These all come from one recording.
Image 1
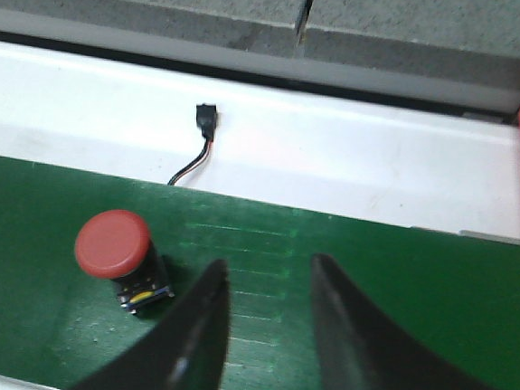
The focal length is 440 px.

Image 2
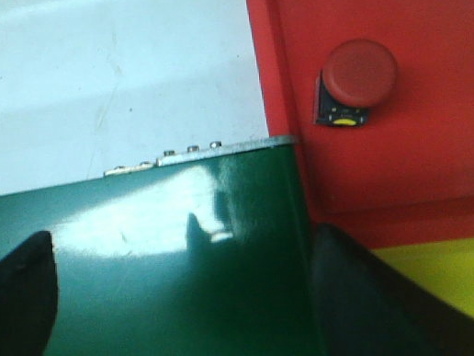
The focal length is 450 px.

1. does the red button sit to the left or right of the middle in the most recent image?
Right
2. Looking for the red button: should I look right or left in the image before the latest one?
Left
